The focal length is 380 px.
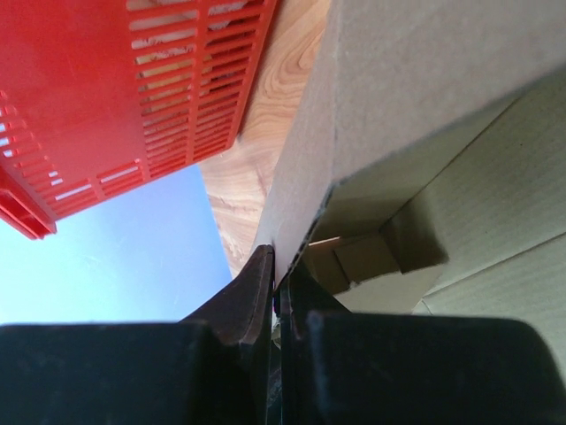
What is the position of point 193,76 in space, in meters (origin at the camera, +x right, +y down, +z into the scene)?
(-0.068, -0.103, 0.285)

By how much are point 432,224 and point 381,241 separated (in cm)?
3.9

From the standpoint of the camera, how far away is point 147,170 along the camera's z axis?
39.0cm

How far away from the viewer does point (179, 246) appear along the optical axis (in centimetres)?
76.6

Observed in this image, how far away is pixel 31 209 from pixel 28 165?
0.197 ft

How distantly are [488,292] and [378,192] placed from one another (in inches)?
2.83

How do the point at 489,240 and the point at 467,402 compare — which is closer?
the point at 467,402

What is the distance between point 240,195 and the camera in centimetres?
52.1

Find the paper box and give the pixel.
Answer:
[453, 80]

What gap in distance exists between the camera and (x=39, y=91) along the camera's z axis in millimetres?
223

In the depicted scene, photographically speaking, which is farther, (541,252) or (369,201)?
(369,201)

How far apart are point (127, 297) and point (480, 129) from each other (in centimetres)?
72.2

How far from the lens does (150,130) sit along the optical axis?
1.075 feet

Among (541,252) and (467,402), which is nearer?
(467,402)

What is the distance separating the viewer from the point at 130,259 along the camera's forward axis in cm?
73.3

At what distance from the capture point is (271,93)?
0.336 meters

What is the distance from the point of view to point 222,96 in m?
0.330

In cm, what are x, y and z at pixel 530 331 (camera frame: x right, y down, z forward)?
(2.2, 1.1, 3.4)
